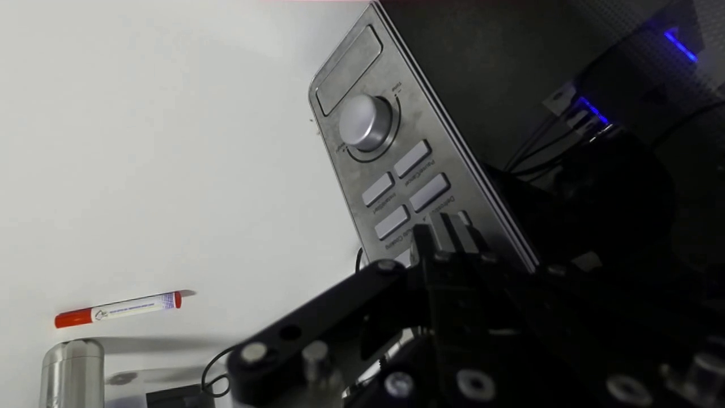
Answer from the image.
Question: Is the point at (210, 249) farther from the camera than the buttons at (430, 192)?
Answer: Yes.

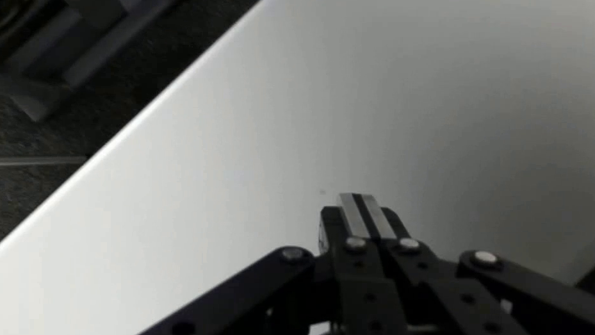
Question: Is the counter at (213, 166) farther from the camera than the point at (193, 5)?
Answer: No.

